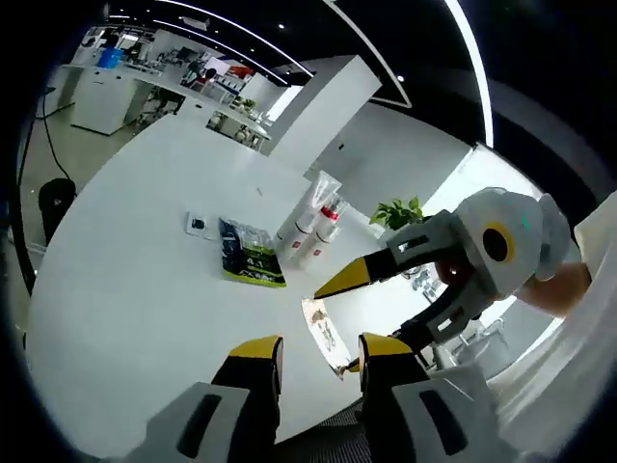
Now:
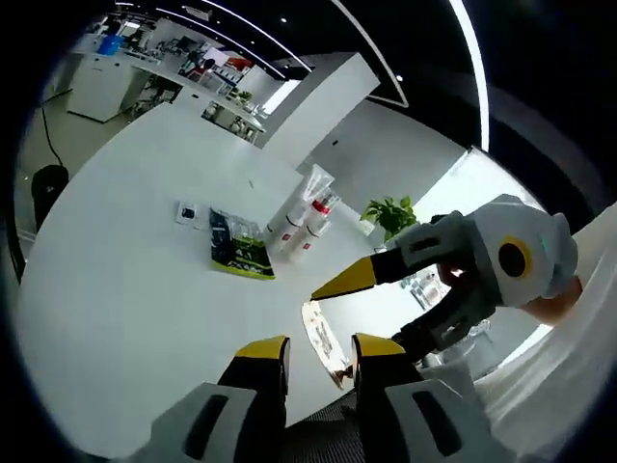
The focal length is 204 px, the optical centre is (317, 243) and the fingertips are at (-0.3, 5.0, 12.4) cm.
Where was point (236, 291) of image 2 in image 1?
[247, 300]
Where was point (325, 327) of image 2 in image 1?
[330, 326]
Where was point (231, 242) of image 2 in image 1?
[242, 251]
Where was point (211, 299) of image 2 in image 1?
[223, 308]
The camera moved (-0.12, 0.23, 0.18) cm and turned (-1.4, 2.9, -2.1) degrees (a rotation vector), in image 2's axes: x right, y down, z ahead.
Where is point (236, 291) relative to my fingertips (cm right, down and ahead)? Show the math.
Same point in image 1: (247, 300)
Lens distortion: small
Without the rotation = (247, 300) rotated by (1.4, -2.9, 2.1) degrees = (234, 293)
Disparity in x = 234 - 236 = -2 px, too small to triangulate
Estimated depth ~ 26.4 cm
Right of the camera ~ -11.4 cm
Down from the camera ~ 6.8 cm
Offset = (right, down, depth) - fingertips = (-11.4, 6.8, 26.4) - (-0.3, 5.0, 12.4) = (-11.1, 1.8, 14.0) cm
Between the fingers? no
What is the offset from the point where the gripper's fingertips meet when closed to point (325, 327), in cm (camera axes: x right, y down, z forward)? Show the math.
Same point in image 1: (330, 326)
Lens distortion: small
Without the rotation = (330, 326) rotated by (1.4, -2.9, 2.1) degrees = (317, 320)
Disparity in x = 317 - 325 = -8 px, too small to triangulate
Estimated depth ~ 14.5 cm
Right of the camera ~ 0.6 cm
Down from the camera ~ 6.4 cm
Offset = (right, down, depth) - fingertips = (0.6, 6.4, 14.5) - (-0.3, 5.0, 12.4) = (0.9, 1.4, 2.1) cm
Between the fingers? no
